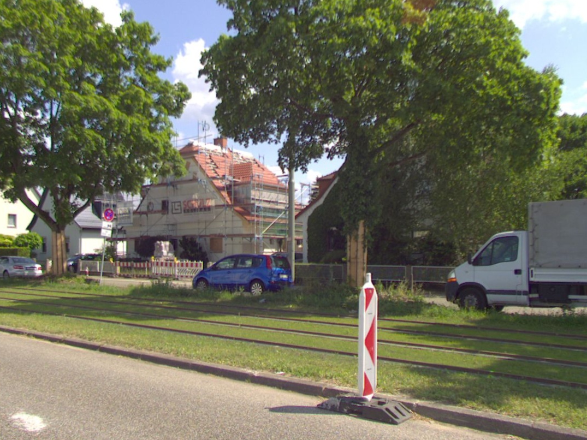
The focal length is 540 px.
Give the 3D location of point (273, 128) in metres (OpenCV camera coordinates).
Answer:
(-0.77, -3.24, 19.92)

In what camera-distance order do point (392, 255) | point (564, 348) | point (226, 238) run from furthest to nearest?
point (226, 238) > point (392, 255) > point (564, 348)

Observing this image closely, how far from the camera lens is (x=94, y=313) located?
537 inches

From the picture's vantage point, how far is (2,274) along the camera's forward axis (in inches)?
1140

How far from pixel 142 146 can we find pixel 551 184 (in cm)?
1724

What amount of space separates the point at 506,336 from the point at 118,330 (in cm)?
739

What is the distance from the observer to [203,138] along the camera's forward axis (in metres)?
38.8

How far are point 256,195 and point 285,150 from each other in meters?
20.0

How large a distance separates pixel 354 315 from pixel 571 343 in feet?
16.6

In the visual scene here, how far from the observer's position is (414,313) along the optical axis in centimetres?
1373

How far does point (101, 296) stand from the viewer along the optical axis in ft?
63.1

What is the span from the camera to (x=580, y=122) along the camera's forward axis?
42.2 meters

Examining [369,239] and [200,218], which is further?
[200,218]

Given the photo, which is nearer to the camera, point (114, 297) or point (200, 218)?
point (114, 297)

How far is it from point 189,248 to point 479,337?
29.3 meters

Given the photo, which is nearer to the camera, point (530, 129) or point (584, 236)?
point (584, 236)

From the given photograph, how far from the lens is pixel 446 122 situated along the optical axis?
1636 centimetres

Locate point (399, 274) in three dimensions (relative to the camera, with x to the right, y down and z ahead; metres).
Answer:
(4.62, 2.38, 24.84)

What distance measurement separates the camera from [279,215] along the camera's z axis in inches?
1501

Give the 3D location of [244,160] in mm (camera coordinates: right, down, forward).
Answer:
(-4269, -4886, 46291)

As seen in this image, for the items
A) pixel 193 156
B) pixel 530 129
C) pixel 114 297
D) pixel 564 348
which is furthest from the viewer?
pixel 193 156

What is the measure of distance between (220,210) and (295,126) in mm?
20409

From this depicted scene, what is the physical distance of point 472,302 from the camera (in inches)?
578
